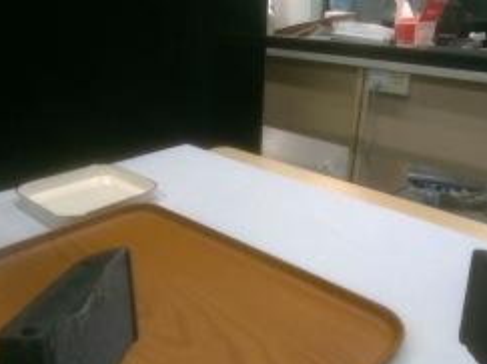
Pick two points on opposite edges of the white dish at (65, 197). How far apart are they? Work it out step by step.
True size ≈ 16.7 cm
Edge pixels: (23, 209), (143, 177)
Apparent size = √((143 - 23)² + (209 - 177)²) = 124 px
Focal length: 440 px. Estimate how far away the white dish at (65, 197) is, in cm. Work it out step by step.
Depth = focal length × true size / apparent size = 440 × 16.7 / 124 = 59.3 cm
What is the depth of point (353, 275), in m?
0.446
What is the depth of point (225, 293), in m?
0.410
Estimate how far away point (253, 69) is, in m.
1.023
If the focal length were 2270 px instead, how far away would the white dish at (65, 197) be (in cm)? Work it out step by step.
Depth = focal length × true size / apparent size = 2270 × 16.7 / 124 = 305.7 cm
